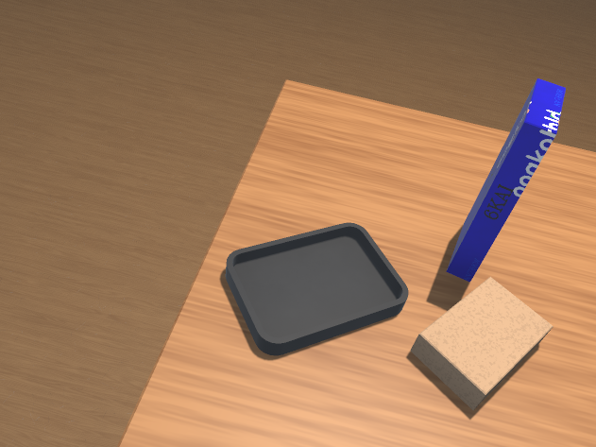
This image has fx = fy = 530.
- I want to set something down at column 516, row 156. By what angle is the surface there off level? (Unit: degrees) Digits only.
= 90
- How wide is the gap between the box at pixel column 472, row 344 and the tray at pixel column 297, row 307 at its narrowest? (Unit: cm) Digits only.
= 2.8
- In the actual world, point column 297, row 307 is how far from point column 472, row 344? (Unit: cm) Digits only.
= 13.0
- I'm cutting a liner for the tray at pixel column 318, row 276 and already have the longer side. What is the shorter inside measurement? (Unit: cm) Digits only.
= 8.2
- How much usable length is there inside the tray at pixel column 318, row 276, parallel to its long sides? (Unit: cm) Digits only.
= 11.8
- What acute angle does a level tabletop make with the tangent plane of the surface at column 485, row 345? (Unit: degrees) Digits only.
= 0
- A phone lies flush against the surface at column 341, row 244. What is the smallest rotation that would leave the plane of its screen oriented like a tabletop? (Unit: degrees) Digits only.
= 0
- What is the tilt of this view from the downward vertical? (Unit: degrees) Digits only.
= 46
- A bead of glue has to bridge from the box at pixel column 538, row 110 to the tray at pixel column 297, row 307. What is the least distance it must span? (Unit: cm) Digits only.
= 5.4
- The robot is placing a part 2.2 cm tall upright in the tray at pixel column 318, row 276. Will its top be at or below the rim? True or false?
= False.
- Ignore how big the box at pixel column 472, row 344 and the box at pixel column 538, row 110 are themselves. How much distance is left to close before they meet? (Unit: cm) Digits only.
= 1.3
